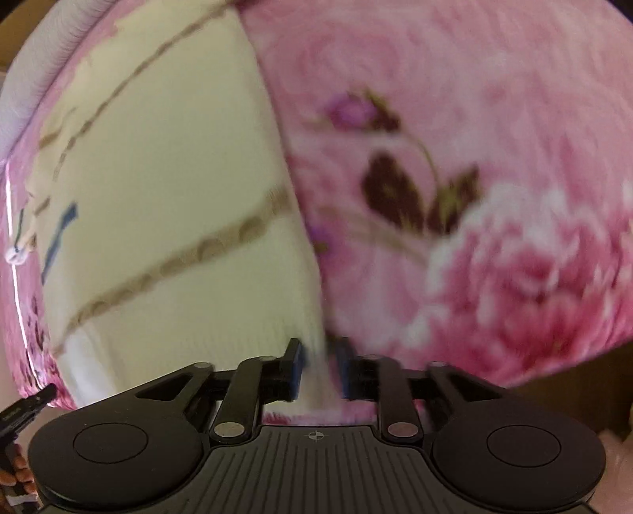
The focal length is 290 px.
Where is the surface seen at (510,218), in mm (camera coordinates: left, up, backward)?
(-109, 30, -131)

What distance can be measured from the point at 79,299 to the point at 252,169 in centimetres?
23.2

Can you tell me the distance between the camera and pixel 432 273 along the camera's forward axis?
148 millimetres

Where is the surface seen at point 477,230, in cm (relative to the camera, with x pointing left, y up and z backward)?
(-8.9, 2.4, -13.9)

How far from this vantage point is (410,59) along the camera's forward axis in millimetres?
151

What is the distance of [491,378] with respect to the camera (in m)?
0.135

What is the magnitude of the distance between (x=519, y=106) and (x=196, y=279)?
0.241 metres

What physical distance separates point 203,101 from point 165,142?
47 millimetres

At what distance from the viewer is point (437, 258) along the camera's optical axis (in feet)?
0.482

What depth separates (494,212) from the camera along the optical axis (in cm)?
13.5

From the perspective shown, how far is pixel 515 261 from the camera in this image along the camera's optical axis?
0.428 ft

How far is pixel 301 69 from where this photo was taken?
0.586ft

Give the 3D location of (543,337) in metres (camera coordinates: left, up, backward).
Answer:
(-0.131, -0.036, -0.124)

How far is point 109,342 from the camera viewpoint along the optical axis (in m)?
0.217

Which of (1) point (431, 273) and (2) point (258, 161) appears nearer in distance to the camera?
(1) point (431, 273)

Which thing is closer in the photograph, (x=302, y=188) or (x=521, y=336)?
(x=521, y=336)

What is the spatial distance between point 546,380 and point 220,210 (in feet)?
0.770

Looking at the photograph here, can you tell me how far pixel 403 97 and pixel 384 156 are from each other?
4.5 cm

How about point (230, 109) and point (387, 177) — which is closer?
point (387, 177)

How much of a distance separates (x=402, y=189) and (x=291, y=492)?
0.152 meters

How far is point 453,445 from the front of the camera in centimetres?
5.0
